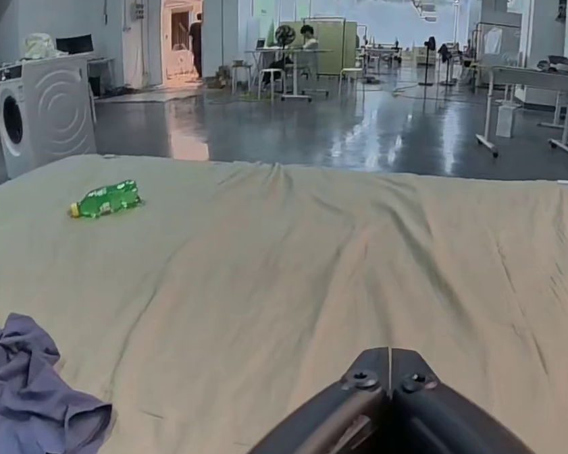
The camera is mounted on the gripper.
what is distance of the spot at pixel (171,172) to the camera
~41.1 in

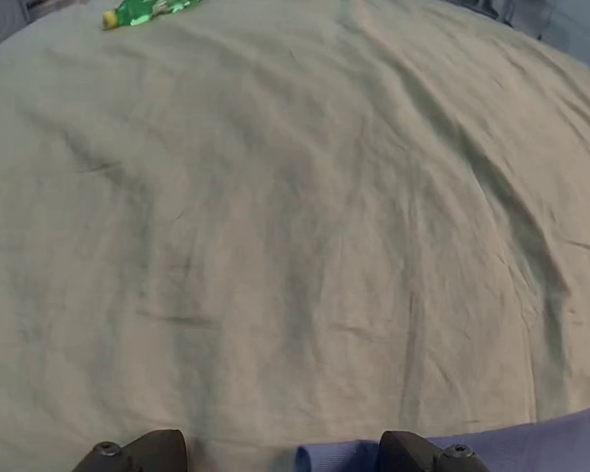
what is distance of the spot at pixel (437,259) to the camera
~5.6 in

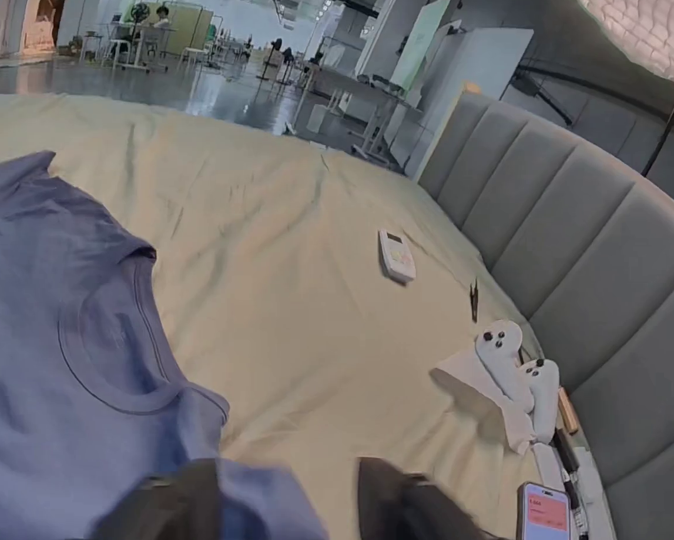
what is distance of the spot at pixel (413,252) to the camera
~23.2 in

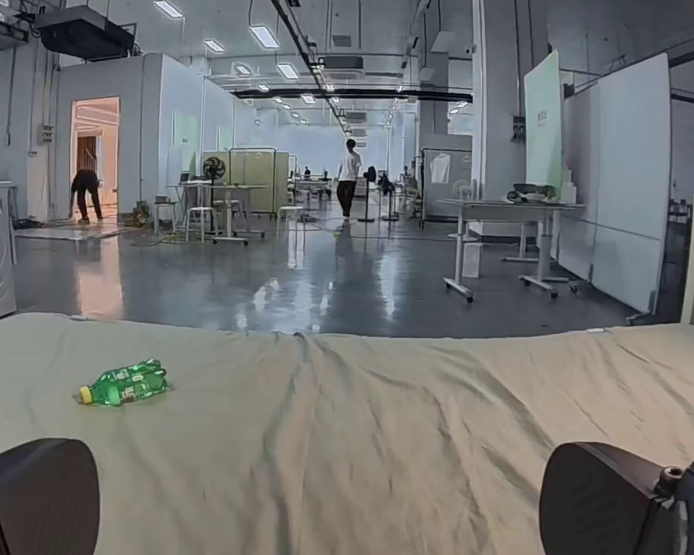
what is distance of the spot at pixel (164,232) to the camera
~234.4 in

